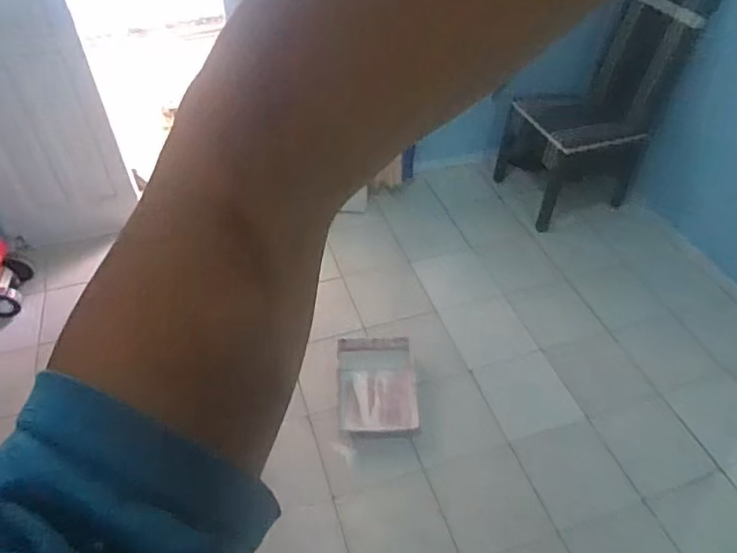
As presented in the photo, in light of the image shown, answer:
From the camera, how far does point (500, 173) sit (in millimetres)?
2665

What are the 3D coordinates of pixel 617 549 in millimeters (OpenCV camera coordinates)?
(761, 835, 1693)

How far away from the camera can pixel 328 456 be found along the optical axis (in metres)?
1.800

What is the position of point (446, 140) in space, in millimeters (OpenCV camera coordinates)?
(380, -659, 2691)

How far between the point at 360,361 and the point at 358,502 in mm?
492

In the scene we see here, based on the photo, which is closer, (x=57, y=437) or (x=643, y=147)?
(x=57, y=437)

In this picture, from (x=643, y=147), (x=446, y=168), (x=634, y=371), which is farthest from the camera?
(x=446, y=168)

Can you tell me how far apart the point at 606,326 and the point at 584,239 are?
43.3 centimetres

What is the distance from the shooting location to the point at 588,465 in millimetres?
1830

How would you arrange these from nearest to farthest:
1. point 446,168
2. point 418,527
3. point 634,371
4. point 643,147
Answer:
point 418,527 < point 634,371 < point 643,147 < point 446,168

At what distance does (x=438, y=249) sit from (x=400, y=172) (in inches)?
18.12

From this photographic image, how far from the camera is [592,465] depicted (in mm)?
1825

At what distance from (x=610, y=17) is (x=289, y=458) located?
7.066ft

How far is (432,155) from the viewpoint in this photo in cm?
272.8

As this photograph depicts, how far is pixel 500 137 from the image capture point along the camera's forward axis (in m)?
2.643

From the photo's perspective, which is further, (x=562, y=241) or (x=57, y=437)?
(x=562, y=241)

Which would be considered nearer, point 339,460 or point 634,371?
point 339,460

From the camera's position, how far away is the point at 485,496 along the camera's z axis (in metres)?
1.693

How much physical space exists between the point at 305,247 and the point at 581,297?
2.330m

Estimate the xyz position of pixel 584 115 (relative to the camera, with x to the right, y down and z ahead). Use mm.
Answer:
(954, -708, 2440)

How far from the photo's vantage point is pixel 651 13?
2.194m

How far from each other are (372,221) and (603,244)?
102.9 cm

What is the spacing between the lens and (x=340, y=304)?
2242mm
